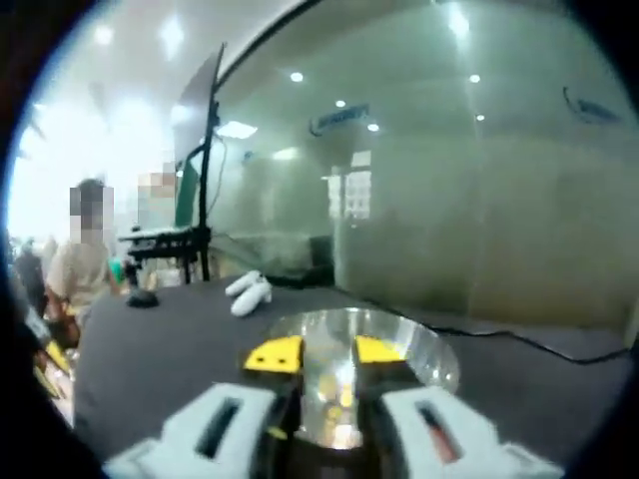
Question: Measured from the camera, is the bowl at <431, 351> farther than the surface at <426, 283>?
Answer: No

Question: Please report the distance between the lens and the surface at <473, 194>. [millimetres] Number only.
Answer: 358

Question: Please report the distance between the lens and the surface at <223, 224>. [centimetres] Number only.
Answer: 118.5

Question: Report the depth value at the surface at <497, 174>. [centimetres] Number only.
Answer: 31.1

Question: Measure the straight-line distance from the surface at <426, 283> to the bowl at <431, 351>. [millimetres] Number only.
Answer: 315

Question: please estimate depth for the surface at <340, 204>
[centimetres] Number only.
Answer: 60.8

